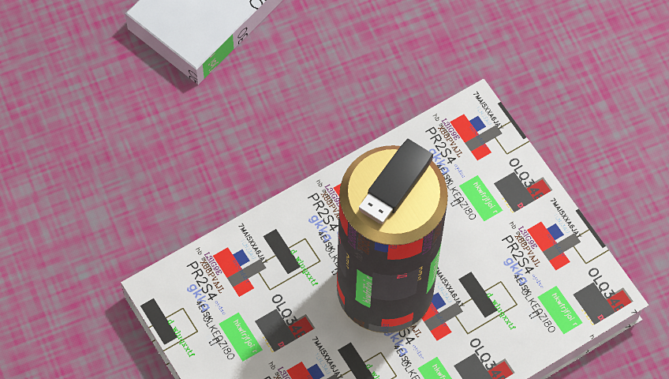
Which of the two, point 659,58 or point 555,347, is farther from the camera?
point 659,58

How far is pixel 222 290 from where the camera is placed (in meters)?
1.097

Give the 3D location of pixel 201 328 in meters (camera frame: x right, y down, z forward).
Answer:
(-0.072, 0.076, 1.088)

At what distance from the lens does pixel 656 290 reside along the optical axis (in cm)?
112.6

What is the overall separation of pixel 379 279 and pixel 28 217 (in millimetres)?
237

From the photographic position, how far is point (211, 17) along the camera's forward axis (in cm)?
117.0

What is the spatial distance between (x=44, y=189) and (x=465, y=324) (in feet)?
0.836

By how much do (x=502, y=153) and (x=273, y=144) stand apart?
133 millimetres

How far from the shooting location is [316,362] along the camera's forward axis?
3.546ft

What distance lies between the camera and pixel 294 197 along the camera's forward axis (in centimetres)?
112.0

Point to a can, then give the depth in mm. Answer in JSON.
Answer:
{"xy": [389, 250], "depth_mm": 976}

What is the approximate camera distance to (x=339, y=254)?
1.034m

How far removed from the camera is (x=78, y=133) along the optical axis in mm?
1162

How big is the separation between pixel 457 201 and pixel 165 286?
6.67 inches

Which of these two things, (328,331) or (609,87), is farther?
(609,87)

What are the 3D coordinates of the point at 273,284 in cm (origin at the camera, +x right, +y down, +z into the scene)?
(-3.4, 5.2, 109.9)

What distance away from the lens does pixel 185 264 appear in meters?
1.103
